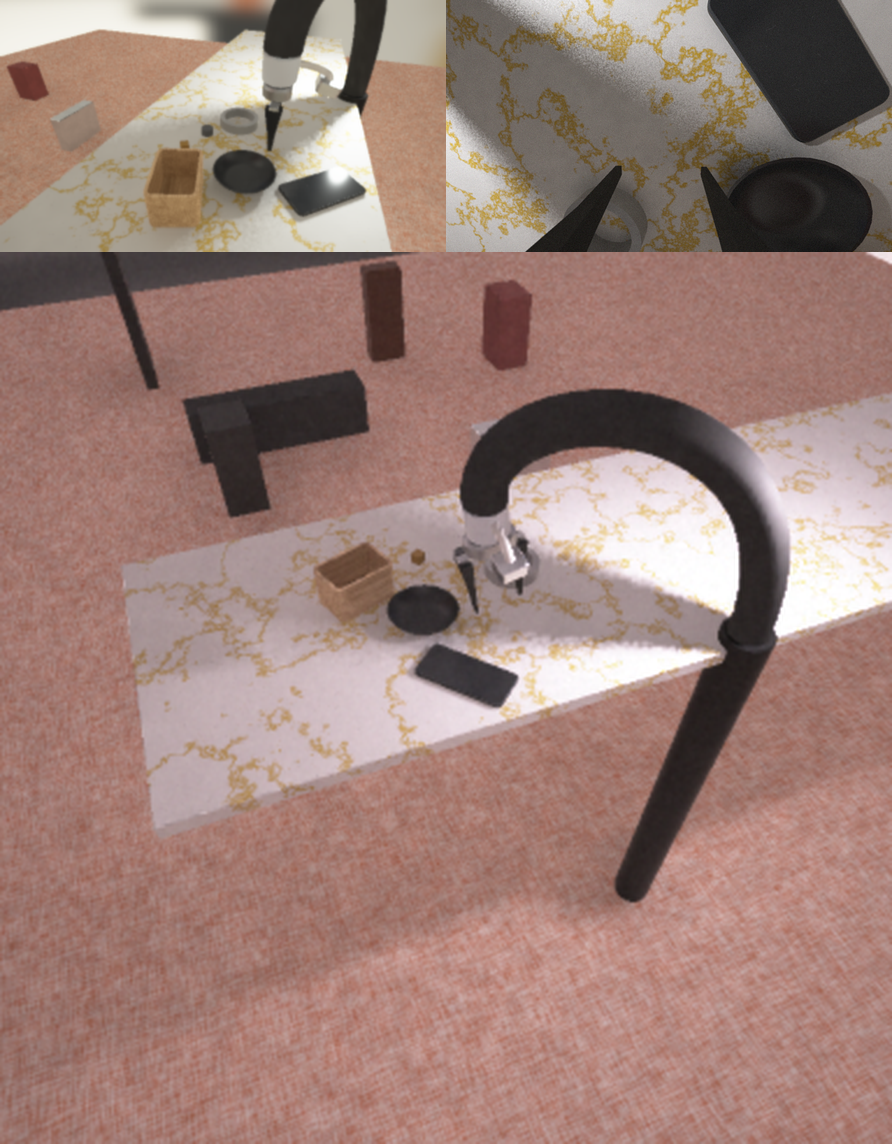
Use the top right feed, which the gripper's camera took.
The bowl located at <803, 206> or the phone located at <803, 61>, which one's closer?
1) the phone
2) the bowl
1
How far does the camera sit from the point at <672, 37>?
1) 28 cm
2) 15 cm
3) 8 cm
2
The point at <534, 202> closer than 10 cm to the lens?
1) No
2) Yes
1
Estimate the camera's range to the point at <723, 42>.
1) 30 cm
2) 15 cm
2
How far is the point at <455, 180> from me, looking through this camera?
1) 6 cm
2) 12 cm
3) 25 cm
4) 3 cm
3
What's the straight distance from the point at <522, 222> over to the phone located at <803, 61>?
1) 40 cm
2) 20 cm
1
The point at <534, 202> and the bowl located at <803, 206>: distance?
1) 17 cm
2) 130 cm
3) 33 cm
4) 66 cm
3
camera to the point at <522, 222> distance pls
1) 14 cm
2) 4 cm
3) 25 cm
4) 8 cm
3
